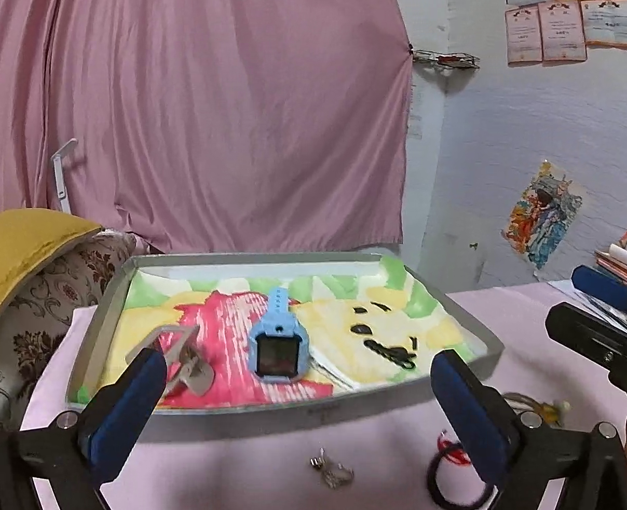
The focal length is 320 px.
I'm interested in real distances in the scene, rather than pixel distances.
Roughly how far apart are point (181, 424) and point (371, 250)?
1483 mm

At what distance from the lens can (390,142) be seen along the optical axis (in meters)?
1.39

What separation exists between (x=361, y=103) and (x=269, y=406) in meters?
1.36

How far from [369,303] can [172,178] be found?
1.12 m

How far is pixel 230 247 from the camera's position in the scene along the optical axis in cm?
137.1

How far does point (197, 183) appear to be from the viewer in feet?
4.07

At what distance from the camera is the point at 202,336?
27.6 cm

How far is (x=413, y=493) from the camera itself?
15.0 cm

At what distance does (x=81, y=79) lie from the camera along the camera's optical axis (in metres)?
0.92

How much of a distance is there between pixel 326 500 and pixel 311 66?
136.0cm

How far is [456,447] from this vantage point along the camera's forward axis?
181 mm

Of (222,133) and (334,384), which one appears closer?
(334,384)

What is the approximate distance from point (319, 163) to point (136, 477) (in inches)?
51.78

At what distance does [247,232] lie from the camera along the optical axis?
54.09 inches

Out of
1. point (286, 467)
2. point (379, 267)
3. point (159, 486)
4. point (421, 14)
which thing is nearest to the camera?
point (159, 486)

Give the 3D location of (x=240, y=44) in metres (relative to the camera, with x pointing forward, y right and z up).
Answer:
(1.043, -0.280, 0.834)

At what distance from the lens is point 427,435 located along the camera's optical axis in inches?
7.78

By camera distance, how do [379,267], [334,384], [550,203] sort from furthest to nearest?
[550,203]
[379,267]
[334,384]

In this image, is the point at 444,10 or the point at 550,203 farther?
the point at 444,10

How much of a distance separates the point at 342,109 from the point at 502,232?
841mm

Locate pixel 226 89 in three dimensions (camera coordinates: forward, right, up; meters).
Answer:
(1.107, -0.338, 0.657)

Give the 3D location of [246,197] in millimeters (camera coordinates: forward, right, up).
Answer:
(1308, -281, 242)

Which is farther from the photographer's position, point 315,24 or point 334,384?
point 315,24
